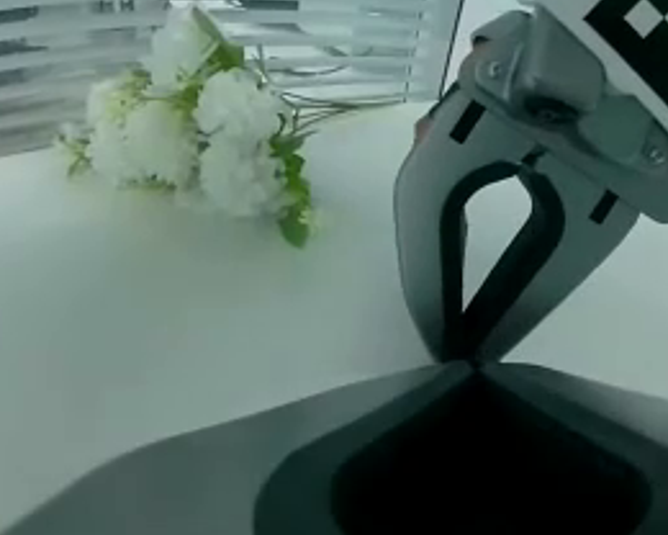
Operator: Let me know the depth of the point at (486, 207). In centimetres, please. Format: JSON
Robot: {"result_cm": 28.1}
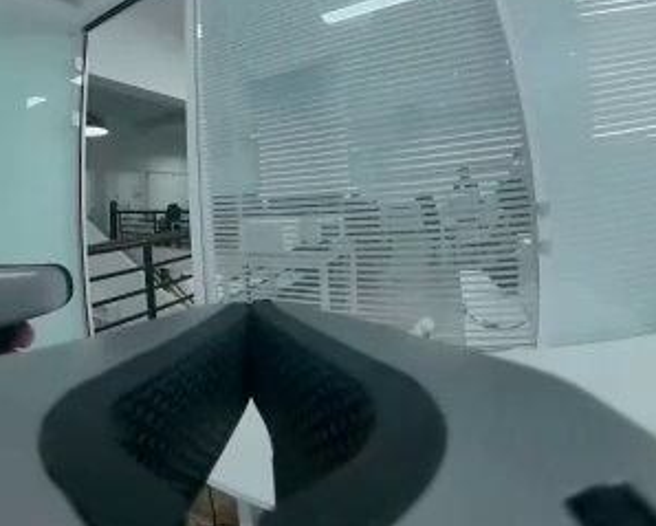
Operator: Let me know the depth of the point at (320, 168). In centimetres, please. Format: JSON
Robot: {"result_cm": 100.0}
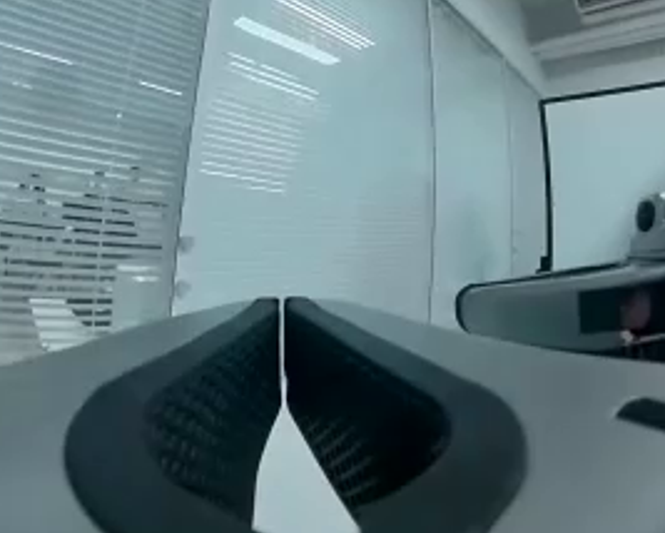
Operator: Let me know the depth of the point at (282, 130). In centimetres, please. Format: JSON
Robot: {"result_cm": 93.4}
